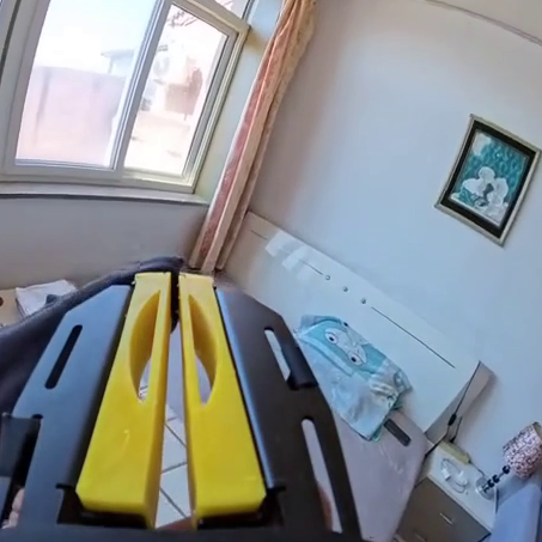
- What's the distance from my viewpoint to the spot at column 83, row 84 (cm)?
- In camera coordinates, the spot at column 83, row 84 has a depth of 145.3 centimetres.
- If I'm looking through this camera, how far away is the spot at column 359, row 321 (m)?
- In camera coordinates, the spot at column 359, row 321 has a depth of 2.229 metres.
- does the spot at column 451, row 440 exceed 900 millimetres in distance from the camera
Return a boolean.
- True
